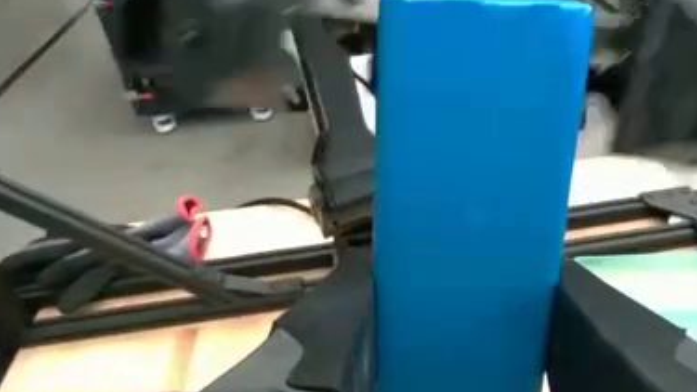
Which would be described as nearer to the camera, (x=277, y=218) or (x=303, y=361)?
(x=303, y=361)

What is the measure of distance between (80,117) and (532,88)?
322.9cm

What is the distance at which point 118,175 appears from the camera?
8.290 feet

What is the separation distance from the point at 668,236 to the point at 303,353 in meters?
0.638

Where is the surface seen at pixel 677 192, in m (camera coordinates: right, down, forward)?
(0.375, -0.004, 0.647)

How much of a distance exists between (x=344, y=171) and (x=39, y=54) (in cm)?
385.4

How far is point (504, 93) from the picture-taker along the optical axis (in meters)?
0.078

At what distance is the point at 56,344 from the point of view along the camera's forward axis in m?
0.646

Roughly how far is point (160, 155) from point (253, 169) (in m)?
0.463

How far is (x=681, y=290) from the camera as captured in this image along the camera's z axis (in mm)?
562

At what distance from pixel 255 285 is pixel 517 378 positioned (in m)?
0.552

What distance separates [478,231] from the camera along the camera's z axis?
8.6 centimetres

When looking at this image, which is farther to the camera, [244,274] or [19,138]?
[19,138]

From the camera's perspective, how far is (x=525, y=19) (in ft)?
0.246

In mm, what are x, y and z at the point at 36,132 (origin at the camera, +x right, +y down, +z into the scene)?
(-1438, -296, 2945)

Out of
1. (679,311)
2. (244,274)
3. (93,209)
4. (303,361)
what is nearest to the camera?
(303,361)

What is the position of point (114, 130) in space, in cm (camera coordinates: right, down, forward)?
(-105.7, -29.9, 286.0)

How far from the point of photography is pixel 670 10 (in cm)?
13.0

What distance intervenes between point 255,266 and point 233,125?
2181mm

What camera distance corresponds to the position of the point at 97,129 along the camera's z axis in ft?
9.513

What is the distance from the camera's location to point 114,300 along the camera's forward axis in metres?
0.672

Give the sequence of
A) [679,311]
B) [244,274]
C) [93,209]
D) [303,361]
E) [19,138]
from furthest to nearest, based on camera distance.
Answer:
[19,138] > [93,209] > [244,274] > [679,311] > [303,361]

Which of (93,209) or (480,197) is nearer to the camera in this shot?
(480,197)
